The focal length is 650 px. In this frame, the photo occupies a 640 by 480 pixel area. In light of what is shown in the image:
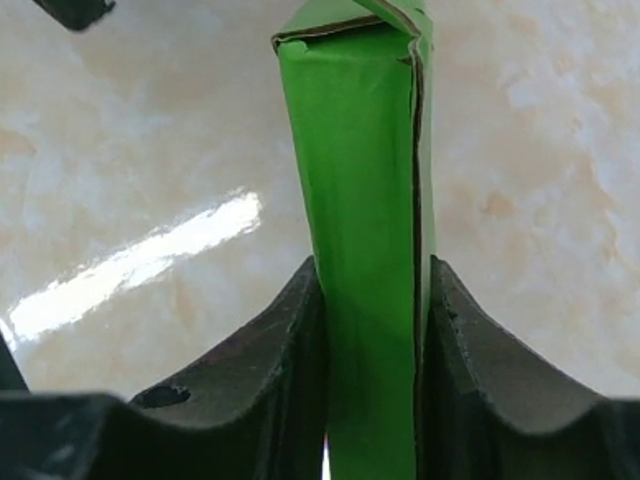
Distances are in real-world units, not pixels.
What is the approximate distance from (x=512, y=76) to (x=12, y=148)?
8.73 inches

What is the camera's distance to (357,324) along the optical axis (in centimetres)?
11.9

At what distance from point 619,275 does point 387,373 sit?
0.726 feet

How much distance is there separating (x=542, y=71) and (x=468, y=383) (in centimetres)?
25.7

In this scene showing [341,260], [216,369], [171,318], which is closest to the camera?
[216,369]

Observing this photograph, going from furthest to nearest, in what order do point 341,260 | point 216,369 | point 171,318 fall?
point 171,318 → point 341,260 → point 216,369

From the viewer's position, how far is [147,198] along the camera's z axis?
27.9 centimetres

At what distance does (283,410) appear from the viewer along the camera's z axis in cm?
7.1

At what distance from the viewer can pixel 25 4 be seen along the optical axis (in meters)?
0.277

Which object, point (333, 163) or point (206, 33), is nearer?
point (333, 163)

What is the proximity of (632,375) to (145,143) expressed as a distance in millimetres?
246

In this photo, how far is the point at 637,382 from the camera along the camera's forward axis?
29.7 centimetres

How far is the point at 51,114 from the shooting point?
0.909 ft

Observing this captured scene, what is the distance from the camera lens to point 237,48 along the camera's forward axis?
28.5cm

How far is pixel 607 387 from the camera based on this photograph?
0.296m

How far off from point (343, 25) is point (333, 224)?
0.033 meters

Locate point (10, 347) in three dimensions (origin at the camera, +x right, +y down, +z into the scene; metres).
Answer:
(-0.120, 0.042, 0.272)

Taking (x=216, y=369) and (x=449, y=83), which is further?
(x=449, y=83)

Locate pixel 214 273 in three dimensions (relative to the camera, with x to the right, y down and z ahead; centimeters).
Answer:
(-4.3, 1.4, 28.1)

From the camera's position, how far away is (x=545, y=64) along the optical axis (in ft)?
0.983

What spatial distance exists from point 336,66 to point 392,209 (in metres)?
0.026

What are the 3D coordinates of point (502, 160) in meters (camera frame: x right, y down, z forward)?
(0.086, -0.038, 0.295)
